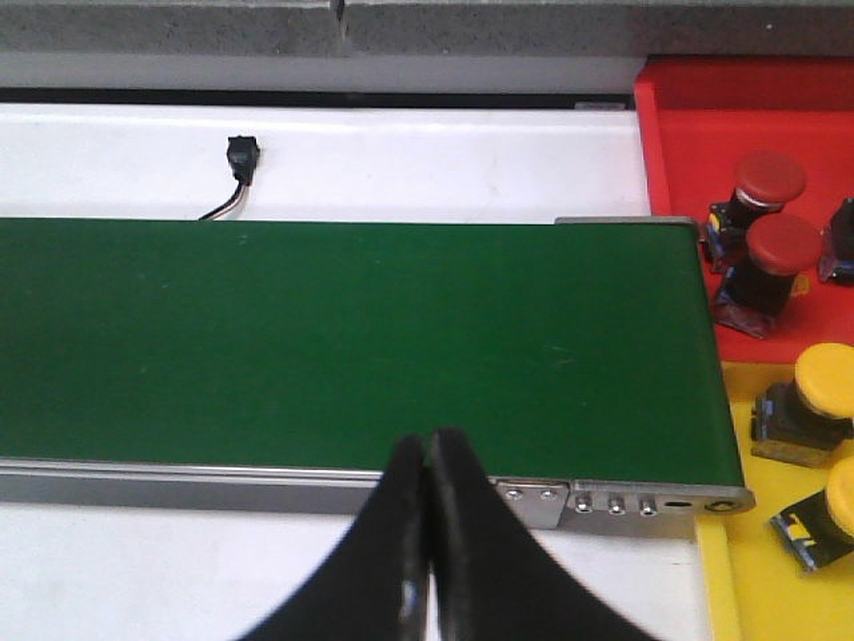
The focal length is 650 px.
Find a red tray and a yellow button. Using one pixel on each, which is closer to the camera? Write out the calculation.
Red tray: at (707, 110), depth ≈ 49.9 cm
Yellow button: at (825, 363), depth ≈ 30.3 cm
Depths: 30.3 < 49.9
Answer: yellow button
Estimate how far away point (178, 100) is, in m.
0.55
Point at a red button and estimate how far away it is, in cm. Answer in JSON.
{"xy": [783, 243], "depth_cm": 34.1}
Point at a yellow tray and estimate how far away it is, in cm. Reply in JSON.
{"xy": [763, 600], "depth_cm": 32.0}
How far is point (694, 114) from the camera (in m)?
0.50
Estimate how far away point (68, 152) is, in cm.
52.0
